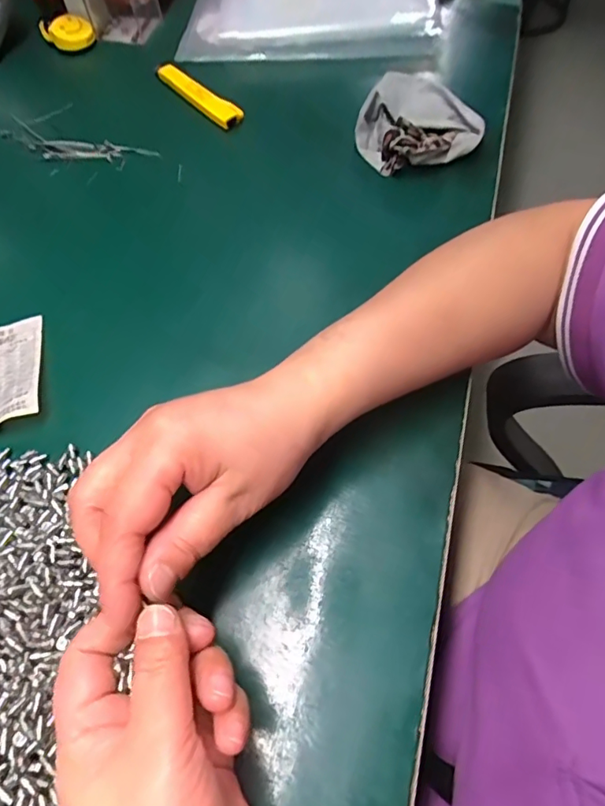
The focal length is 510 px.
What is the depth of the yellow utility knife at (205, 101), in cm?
48.1
